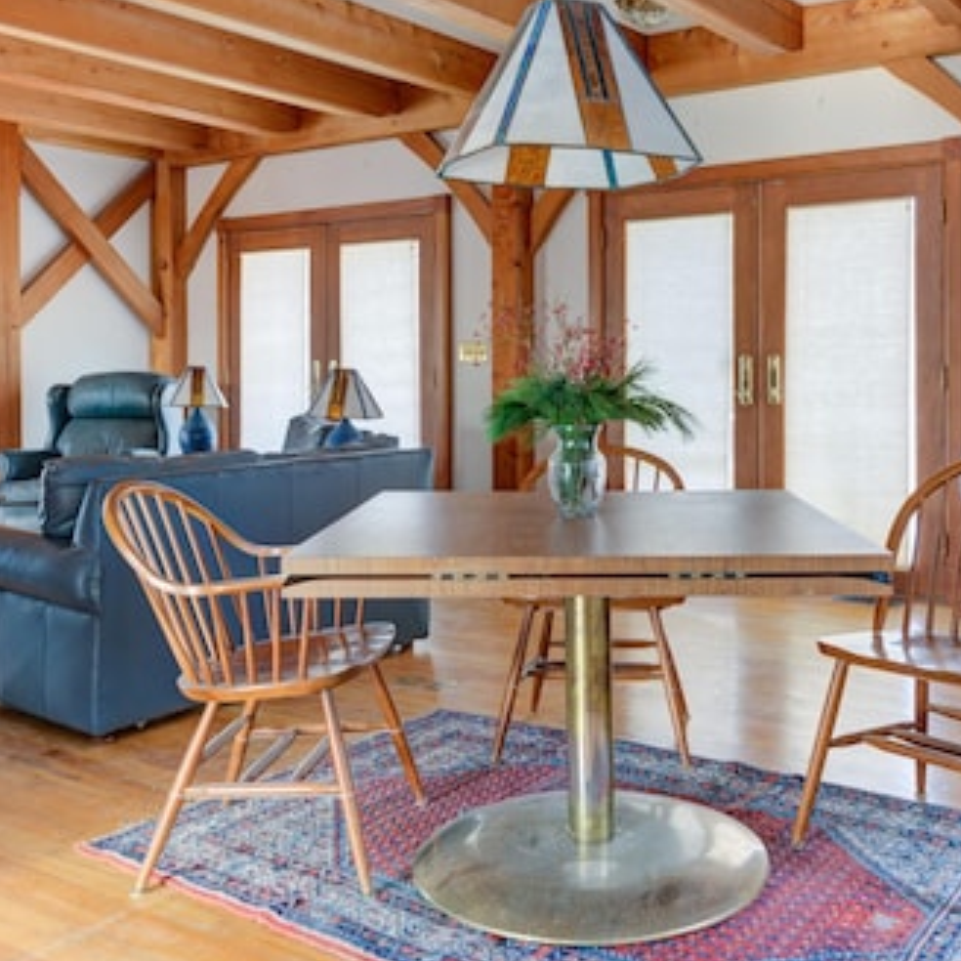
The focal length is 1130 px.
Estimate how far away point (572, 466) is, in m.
2.678
